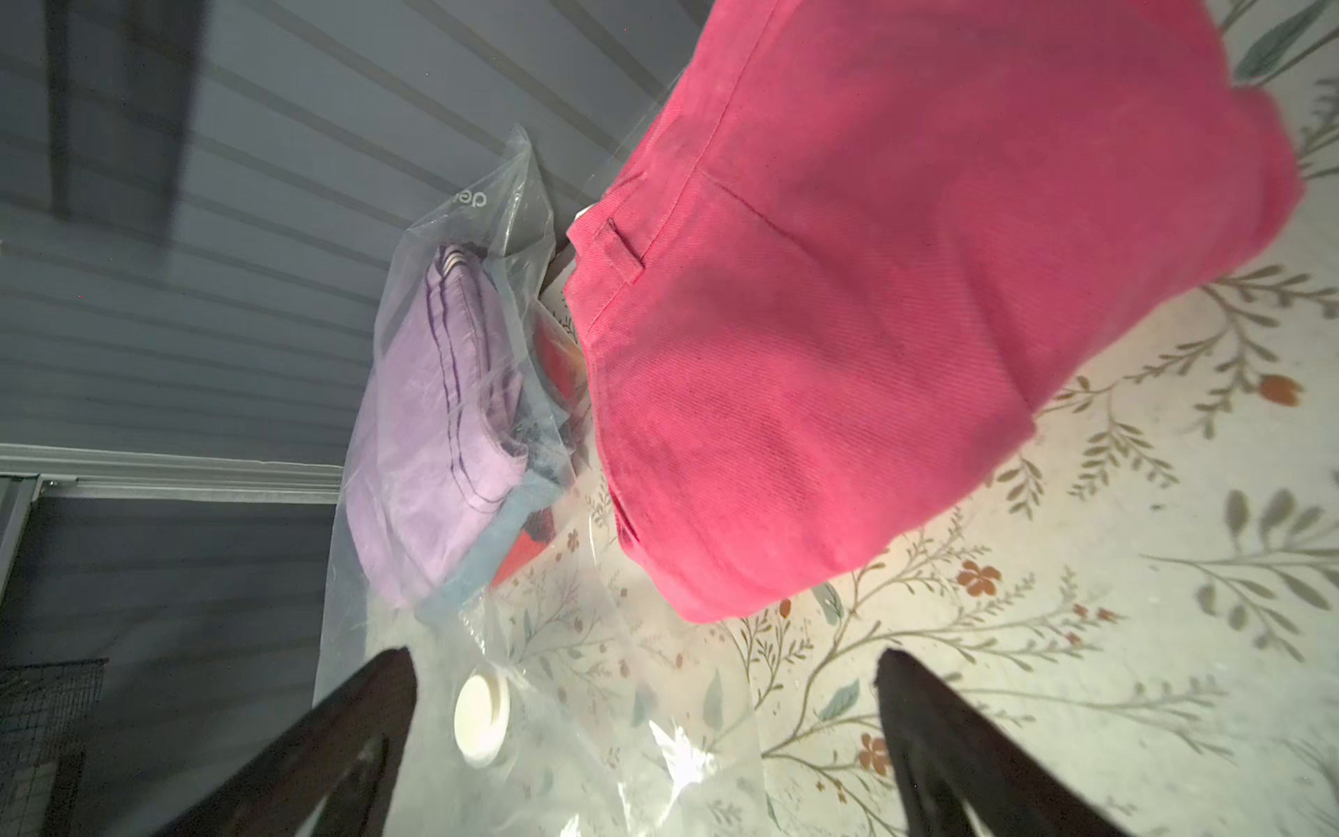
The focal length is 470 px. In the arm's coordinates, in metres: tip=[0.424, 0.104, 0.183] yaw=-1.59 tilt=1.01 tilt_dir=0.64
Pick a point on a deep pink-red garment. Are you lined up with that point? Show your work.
Deep pink-red garment: at (918, 190)
Spot straight below the gripper: (914, 610)
Error right in the picture ≈ 0.043 m
Error up in the picture ≈ 0.133 m
Picture right, in the arm's axes = (cos(yaw), sin(yaw)) = (cos(-1.59), sin(-1.59)) = (-0.019, -1.000)
Picture up, in the arm's axes = (-sin(yaw), cos(yaw)) = (1.000, -0.019)
Move = error right × picture right + error up × picture up = 0.043 × (-0.019, -1.000) + 0.133 × (1.000, -0.019) = (0.132, -0.046) m
New position = tip + move = (0.424, 0.104) + (0.132, -0.046) = (0.556, 0.058) m
Distance to move = √(0.132² + (-0.046)²) = 0.140 m
Lined up (within 0.02 m)? 0.140 ≥ 0.02, so no
